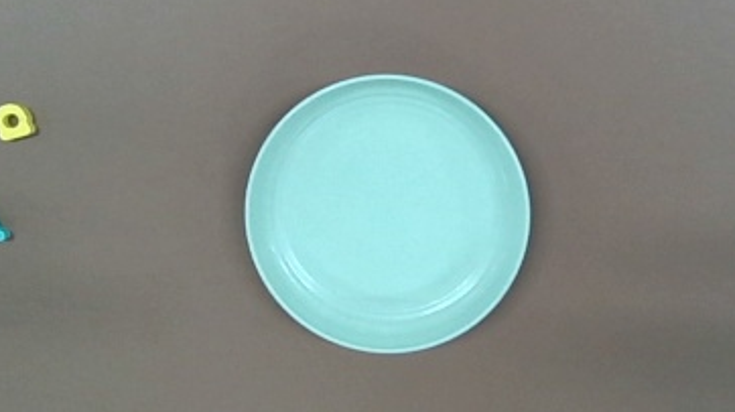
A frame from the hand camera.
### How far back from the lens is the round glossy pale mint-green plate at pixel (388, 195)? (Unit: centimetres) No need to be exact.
56

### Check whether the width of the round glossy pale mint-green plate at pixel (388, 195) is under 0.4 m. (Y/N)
Y.

